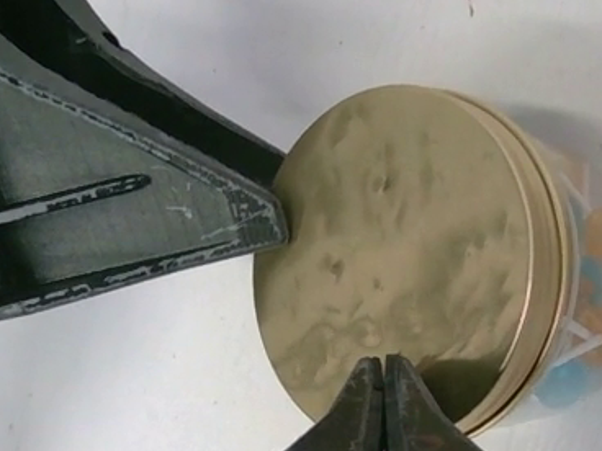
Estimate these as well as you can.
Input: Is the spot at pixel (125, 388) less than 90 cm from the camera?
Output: yes
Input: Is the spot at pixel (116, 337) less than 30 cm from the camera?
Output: no
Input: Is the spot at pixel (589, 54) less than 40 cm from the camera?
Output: yes
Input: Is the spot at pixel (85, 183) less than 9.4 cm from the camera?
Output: no
